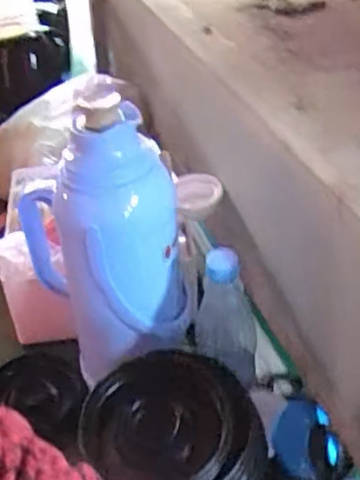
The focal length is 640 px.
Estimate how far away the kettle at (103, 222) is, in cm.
69.1
